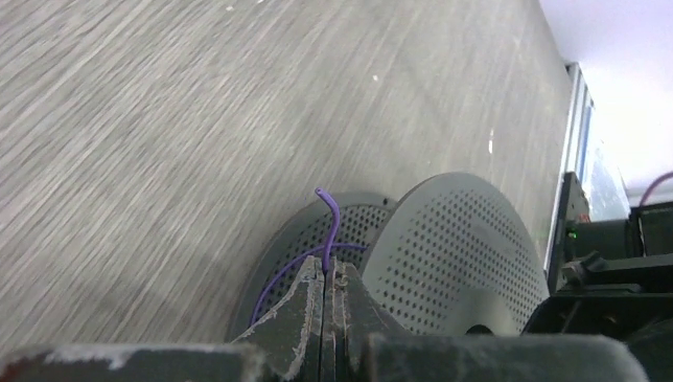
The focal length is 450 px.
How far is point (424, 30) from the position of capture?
1.140 ft

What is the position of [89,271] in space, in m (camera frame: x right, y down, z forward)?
(-0.084, 0.028, 0.153)

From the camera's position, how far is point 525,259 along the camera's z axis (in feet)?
0.83

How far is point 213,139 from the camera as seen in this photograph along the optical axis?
197mm

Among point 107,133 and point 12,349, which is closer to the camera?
point 12,349

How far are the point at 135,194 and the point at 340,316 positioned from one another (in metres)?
0.11

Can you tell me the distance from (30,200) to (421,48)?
0.28m

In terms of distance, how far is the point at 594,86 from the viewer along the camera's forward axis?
682mm

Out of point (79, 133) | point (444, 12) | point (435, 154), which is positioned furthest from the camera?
point (444, 12)

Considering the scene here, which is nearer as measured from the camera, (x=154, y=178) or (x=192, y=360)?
(x=192, y=360)

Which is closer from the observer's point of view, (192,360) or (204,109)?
(192,360)

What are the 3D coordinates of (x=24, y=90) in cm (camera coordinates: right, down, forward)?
(-10.1, -3.2, 14.8)

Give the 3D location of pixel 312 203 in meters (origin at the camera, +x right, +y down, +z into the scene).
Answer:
(-0.012, 0.007, 0.234)

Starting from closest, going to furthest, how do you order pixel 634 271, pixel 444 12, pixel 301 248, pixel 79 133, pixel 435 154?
pixel 79 133, pixel 634 271, pixel 301 248, pixel 435 154, pixel 444 12

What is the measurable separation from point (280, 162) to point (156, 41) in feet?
0.25

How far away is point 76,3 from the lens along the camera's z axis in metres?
0.16

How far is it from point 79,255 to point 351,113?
0.543ft

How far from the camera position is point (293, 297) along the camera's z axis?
0.341 ft

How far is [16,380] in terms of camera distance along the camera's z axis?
31 millimetres

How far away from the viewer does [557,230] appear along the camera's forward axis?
496 mm

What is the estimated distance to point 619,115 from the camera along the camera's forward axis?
0.70m

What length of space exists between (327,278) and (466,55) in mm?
328
